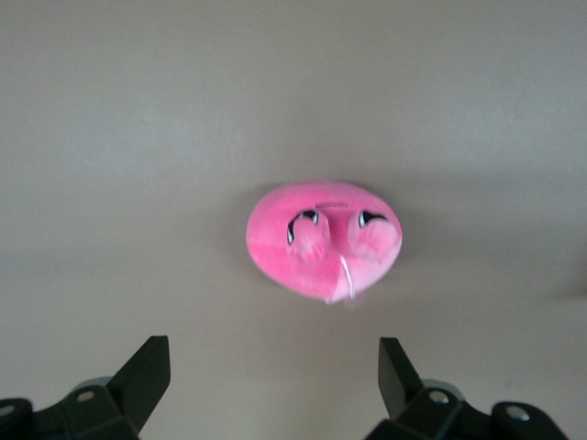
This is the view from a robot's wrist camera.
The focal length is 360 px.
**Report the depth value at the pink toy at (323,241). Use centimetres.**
In camera coordinates, the pink toy at (323,241) has a depth of 34.3 cm.

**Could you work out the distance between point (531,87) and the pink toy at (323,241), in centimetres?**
The actual distance between point (531,87) and the pink toy at (323,241) is close to 38.5 cm.

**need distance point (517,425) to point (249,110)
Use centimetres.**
Taking depth into account, point (517,425) and point (249,110) are 46.0 cm apart.

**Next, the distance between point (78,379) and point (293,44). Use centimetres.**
The Euclidean distance from point (78,379) to point (293,44) measures 59.6 cm.

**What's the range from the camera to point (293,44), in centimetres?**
Point (293,44) appears at a camera distance of 46.8 cm.

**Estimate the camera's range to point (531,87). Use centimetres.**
Point (531,87) sits 48.1 cm from the camera.

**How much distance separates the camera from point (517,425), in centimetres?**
The depth of point (517,425) is 9.1 cm.

